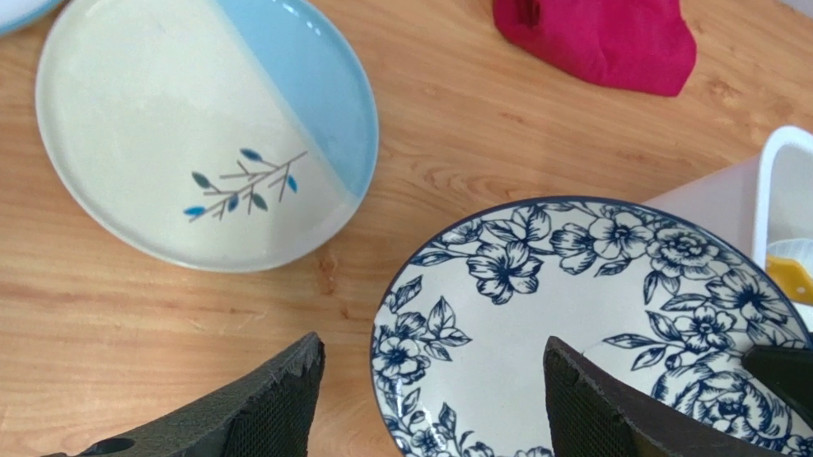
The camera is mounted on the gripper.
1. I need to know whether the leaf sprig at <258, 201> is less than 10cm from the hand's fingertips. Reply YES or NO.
NO
